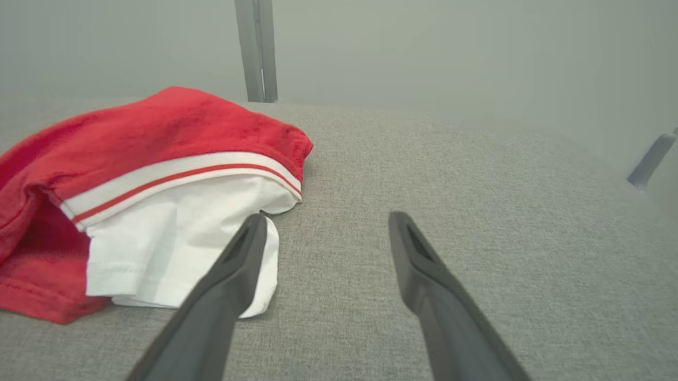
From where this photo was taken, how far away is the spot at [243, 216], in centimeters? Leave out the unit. 20
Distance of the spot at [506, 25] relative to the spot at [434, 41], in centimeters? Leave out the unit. 14
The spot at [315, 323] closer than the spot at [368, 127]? Yes.
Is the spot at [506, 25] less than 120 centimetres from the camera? Yes.
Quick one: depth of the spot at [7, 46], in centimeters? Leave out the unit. 64
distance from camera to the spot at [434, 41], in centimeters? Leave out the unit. 65
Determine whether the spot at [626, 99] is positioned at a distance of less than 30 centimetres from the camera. No.
